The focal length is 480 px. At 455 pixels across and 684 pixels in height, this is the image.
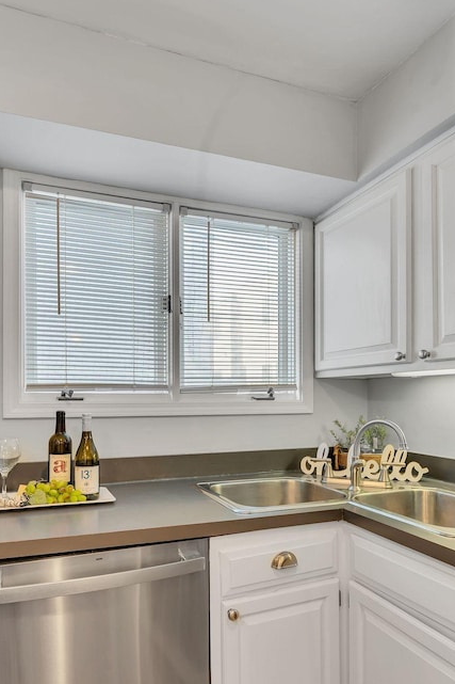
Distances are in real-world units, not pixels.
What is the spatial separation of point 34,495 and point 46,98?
1233 millimetres

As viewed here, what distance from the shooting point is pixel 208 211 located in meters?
2.23

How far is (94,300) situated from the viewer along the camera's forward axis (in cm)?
197

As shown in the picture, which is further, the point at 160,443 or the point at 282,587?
the point at 160,443

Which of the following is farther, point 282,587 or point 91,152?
point 91,152

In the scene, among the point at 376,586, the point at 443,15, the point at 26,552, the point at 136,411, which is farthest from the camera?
the point at 136,411

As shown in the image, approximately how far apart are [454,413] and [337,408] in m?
0.56

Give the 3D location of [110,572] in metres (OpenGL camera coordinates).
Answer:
(-0.31, -0.61, -1.18)

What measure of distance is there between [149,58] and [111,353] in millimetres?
1040

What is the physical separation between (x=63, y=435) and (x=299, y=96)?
5.07 ft

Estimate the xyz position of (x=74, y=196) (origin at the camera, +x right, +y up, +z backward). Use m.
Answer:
(-0.62, 0.57, -1.99)

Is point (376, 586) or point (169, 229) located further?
point (169, 229)

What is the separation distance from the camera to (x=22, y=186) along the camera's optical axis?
1904mm

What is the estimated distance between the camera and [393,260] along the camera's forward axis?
182cm

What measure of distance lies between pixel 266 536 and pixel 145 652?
0.48 metres

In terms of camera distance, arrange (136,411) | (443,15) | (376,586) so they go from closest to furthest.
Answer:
(376,586)
(443,15)
(136,411)

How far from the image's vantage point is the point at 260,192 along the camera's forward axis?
212 cm

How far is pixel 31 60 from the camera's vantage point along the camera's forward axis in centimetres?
154

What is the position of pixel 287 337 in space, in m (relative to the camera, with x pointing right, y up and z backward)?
(0.28, 0.01, -2.34)

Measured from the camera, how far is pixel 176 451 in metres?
2.02

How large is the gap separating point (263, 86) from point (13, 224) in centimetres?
106

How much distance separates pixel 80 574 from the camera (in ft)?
3.78

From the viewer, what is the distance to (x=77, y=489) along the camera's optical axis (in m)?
1.60
